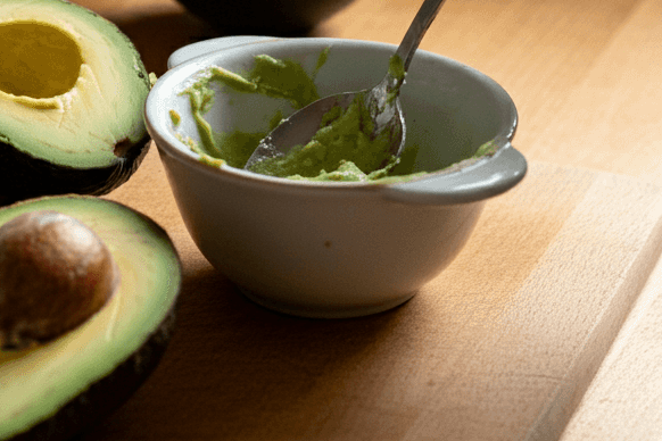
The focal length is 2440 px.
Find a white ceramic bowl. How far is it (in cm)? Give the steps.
Pixel: (337, 215)
Edges: (170, 177), (519, 181)
Apparent size = √((519 - 170)² + (181 - 177)²) = 349 px
Physical size ≈ 10.6 cm
Distance from the camera = focal length · physical size / apparent size = 2440 · 10.6 / 349 = 74.1 cm
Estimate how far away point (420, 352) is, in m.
0.746
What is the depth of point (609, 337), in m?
0.768
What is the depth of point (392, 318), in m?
0.762
